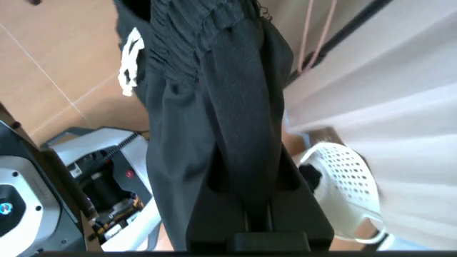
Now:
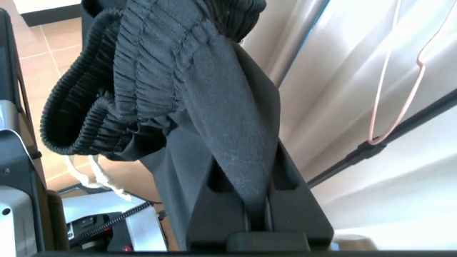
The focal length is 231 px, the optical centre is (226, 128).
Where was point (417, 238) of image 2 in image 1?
[364, 121]
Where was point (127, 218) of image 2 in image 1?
[122, 149]
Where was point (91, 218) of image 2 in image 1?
[91, 155]
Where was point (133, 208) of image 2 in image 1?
[124, 140]
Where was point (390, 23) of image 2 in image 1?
out of view
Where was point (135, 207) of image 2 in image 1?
[125, 139]
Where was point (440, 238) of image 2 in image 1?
[379, 117]
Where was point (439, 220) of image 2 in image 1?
[378, 105]
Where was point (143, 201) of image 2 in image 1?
[132, 133]
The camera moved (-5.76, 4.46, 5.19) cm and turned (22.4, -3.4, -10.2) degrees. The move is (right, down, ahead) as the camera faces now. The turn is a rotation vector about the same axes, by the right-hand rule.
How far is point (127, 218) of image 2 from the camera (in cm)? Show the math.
In image 1: (122, 149)
Lens distortion: small
With the camera's turn undone = (122, 149) rotated by (-22.4, 3.4, 10.2) degrees = (118, 226)
Parallax in x = 118 − 127 = -9 px, too small to triangulate
Depth ≈ 83.0 cm
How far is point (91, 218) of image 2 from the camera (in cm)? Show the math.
In image 1: (91, 155)
Lens distortion: small
With the camera's turn undone = (91, 155) rotated by (-22.4, 3.4, 10.2) degrees = (84, 226)
Parallax in y = 226 − 218 = 8 px, too small to triangulate
Depth ≈ 81.9 cm
